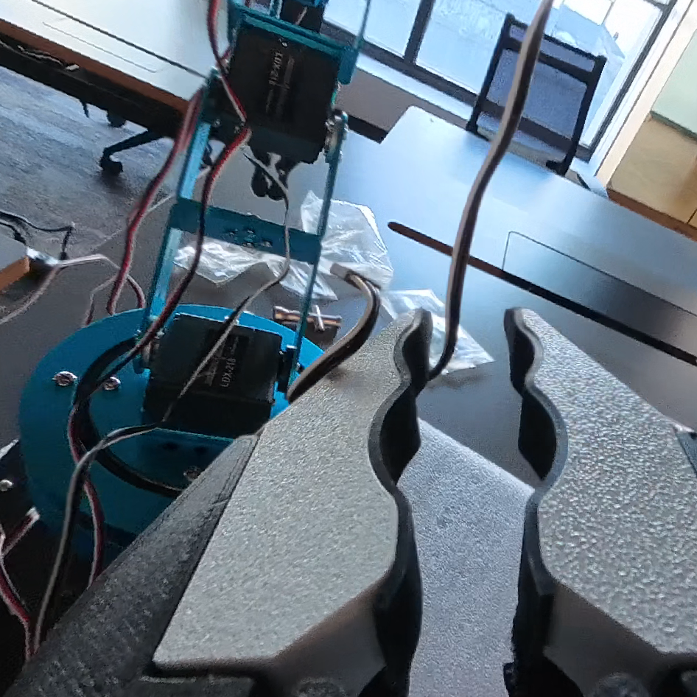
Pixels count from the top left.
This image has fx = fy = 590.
In camera coordinates, the point at x=346, y=90 has a depth of 132 inches.
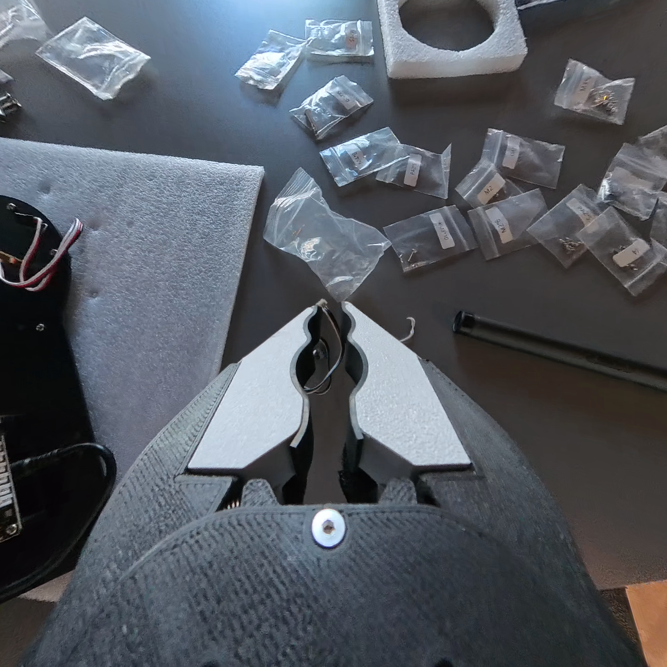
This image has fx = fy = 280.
In camera coordinates, the point at x=562, y=132 has a depth of 9 inches.
